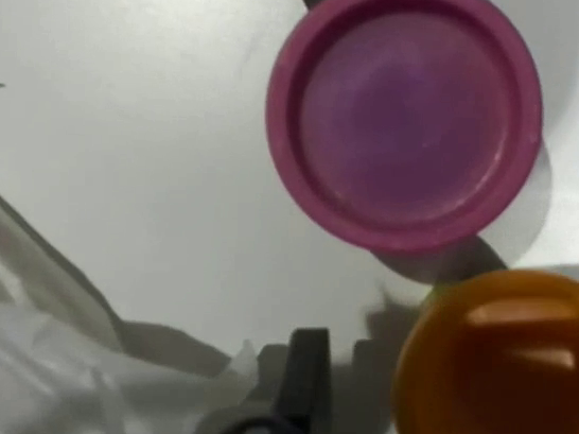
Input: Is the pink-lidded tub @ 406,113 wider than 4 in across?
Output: no
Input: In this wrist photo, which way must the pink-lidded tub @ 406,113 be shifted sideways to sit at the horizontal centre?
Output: left
